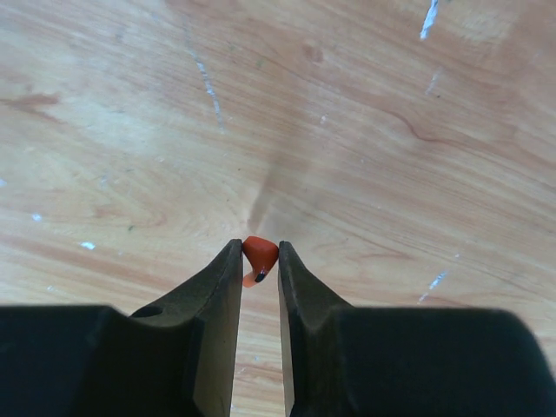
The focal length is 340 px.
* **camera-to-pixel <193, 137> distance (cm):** 14.4
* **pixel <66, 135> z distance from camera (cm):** 14.1
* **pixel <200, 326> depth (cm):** 6.4
